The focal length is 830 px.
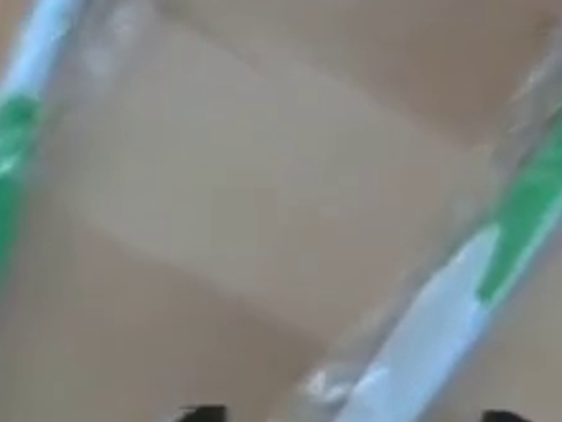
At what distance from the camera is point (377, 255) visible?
15.0cm

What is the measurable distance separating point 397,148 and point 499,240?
0.024 metres

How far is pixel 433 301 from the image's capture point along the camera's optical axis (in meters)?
0.149

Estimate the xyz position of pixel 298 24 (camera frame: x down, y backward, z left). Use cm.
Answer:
(-3.2, -14.8, -0.3)

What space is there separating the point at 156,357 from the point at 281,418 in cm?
2.6

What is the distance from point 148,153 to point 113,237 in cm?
1.7

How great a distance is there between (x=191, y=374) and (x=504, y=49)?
0.080 meters

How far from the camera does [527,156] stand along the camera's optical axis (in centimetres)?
14.7

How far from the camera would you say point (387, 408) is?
0.148 metres

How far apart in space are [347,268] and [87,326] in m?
0.049

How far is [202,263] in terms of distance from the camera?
15.1 cm

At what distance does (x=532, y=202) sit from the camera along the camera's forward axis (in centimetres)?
14.7

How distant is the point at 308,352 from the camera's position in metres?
0.151

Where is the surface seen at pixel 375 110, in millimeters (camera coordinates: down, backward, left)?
(-17, -148, -16)

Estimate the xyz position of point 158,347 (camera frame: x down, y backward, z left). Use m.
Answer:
(0.025, -0.153, 0.023)

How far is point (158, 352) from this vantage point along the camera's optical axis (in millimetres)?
153

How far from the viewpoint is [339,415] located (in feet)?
0.491

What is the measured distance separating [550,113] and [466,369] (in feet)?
0.157
